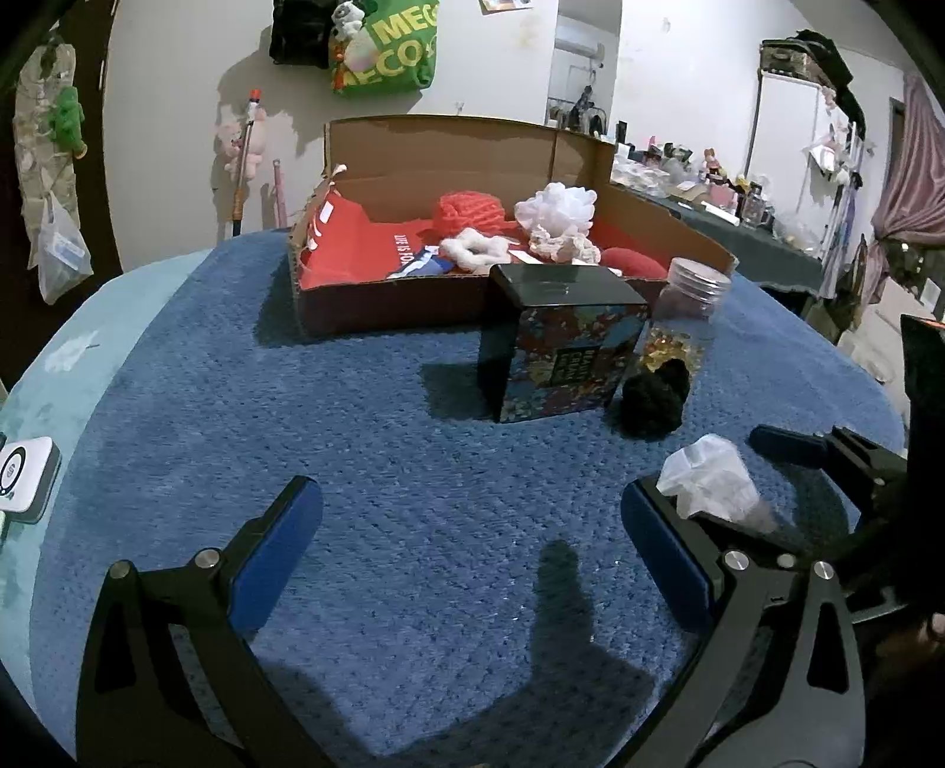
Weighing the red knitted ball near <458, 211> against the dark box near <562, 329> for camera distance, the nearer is the dark box.
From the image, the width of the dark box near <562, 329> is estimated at 7.6 cm.
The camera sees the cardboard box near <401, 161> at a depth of 37.2 cm.
